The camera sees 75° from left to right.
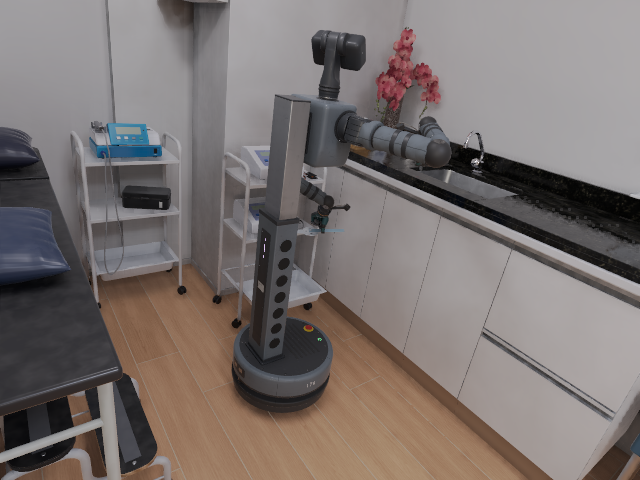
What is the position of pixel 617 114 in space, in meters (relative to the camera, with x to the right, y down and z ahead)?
(1.211, -0.511, 1.684)

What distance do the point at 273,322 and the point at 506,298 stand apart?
0.910 metres

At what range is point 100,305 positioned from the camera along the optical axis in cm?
222.1

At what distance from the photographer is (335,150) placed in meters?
1.415

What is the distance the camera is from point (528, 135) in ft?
6.503

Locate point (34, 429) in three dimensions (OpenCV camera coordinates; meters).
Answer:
(-0.792, 0.526, 1.149)

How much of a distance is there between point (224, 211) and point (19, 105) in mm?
1080

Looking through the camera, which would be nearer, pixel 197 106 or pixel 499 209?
pixel 499 209

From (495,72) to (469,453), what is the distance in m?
1.777

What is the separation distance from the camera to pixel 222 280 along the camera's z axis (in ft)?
8.131

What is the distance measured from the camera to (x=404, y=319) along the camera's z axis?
2.045 m

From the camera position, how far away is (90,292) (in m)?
1.025

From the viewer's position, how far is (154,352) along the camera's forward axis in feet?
6.563

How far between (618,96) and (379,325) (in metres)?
1.463

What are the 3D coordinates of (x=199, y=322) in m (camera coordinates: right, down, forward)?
(-0.656, 0.449, 2.255)

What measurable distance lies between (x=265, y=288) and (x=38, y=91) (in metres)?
1.525

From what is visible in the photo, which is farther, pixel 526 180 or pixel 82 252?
pixel 82 252

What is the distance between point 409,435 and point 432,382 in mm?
310

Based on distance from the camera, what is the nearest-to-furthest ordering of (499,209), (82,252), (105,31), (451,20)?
1. (499,209)
2. (105,31)
3. (451,20)
4. (82,252)

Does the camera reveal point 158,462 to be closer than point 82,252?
Yes

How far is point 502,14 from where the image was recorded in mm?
2000

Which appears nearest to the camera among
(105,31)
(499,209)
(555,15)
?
(499,209)

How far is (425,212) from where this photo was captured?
1845mm
